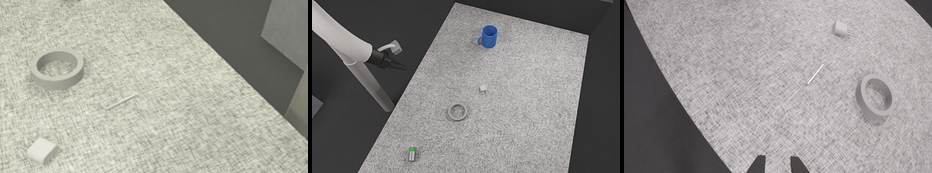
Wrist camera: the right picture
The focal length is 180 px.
Based on the hand-eye camera, up or down to aim at the plug?
Seen from the hand camera, aiming at the plug calls for a shift up.
how much sideways and how much vertical for the gripper to target the driver bit
[inches]
You point straight at the driver bit after moving 3.2in right and 1.2in up.
Sideways move to line up with the roll of tape, please. [inches]
The left/right displacement of the roll of tape relative to the tool tip is 10.0in right.
How far is the plug beyond where the jaws currently end, along the gripper axis in inches?
The remaining forward travel before the fingers are even with the plug is 13.2in.
fingertips to the driver bit, forward component along the gripper's pointing direction only in inches?
The remaining forward travel before the fingers are even with the driver bit is 10.4in.
Determine if the end effector, advanced 5.2in along its pointing direction, would still be short of the roll of tape. Reply YES or NO.
YES
In which direction and by how much should the end effector translate sideways to align with the plug in inches?
The left-right offset of the plug with respect to the end effector is 6.3in right.
